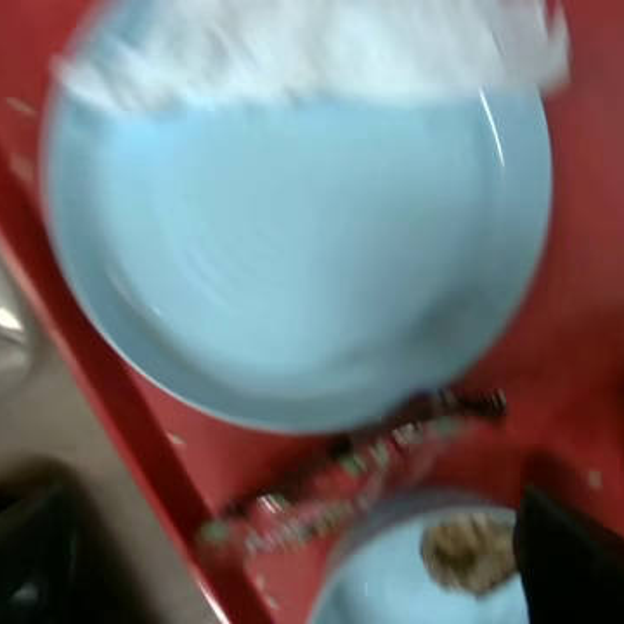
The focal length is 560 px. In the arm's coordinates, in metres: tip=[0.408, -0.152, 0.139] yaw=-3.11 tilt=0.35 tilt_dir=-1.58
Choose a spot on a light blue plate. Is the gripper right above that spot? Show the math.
Light blue plate: pixel (300, 245)
Where the gripper would land: (292, 358)
Gap right in the image ≈ 0.002 m
Gap up in the image ≈ 0.047 m
Image right, in the arm's axes = (cos(yaw), sin(yaw)) = (cos(-3.11), sin(-3.11)) = (-1.000, -0.032)
Image up, in the arm's axes = (-sin(yaw), cos(yaw)) = (0.032, -1.000)
Move = gap right * image right + gap up * image up = 0.002 * (-1.000, -0.032) + 0.047 * (0.032, -1.000) = (0.000, -0.047) m
Goal = tip + move = (0.408, -0.152) + (0.000, -0.047) = (0.408, -0.199) m
Distance to move = sqrt(0.000^2 + (-0.047)^2) = 0.047 m
Lined up (within 0.02 m)? 0.047 >= 0.02, so no
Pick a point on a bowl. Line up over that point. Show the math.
Bowl: pixel (380, 590)
Where the gripper would land: (292, 358)
Gap right in the image ≈ 0.041 m
Gap up in the image ≈ -0.105 m
Image right, in the arm's axes = (cos(yaw), sin(yaw)) = (cos(-3.11), sin(-3.11)) = (-1.000, -0.032)
Image up, in the arm's axes = (-sin(yaw), cos(yaw)) = (0.032, -1.000)
Move = gap right * image right + gap up * image up = 0.041 * (-1.000, -0.032) + (-0.105) * (0.032, -1.000) = (-0.044, 0.104) m
Goal = tip + move = (0.408, -0.152) + (-0.044, 0.104) = (0.364, -0.048) m
Distance to move = sqrt((-0.044)^2 + 0.104^2) = 0.113 m
Lined up before the move (within 0.02 m)? 0.113 >= 0.02, so no
